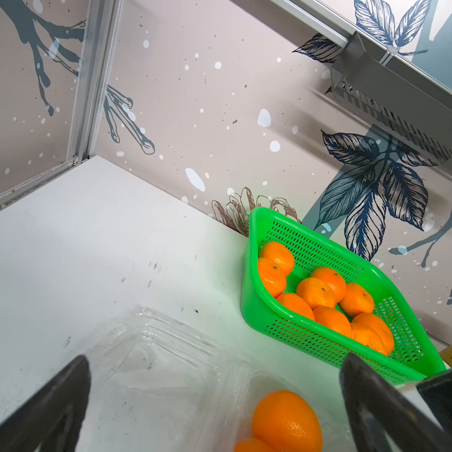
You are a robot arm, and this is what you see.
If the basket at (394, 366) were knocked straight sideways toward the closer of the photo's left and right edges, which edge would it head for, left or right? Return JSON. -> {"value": "right"}
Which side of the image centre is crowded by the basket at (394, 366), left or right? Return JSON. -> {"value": "right"}
